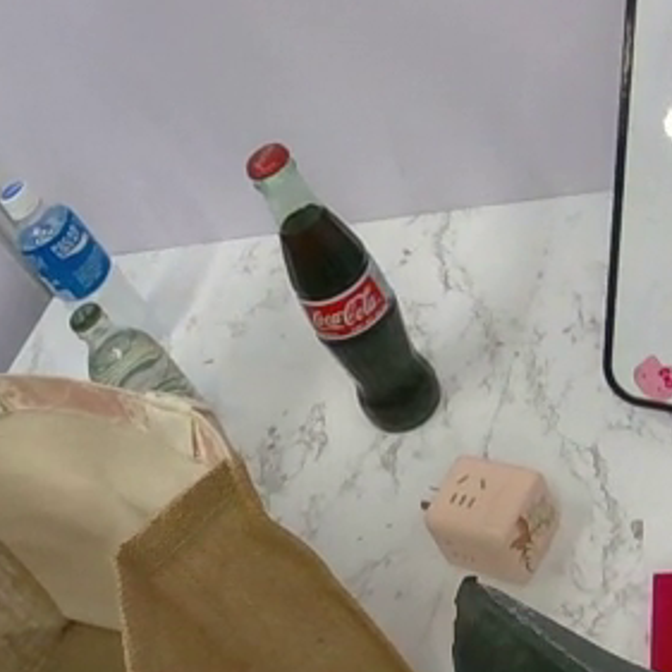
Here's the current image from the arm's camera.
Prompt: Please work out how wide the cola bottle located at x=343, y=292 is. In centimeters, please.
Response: My estimate is 5.5 cm.

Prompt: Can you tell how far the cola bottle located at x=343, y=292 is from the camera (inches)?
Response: I'd say 24.2 in.

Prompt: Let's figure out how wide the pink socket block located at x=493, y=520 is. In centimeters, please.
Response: Something like 7.3 cm.

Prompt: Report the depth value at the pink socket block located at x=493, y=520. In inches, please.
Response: 21.9 in from the camera.

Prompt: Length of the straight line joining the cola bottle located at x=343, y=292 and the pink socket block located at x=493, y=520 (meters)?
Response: Looks like 0.177 m.

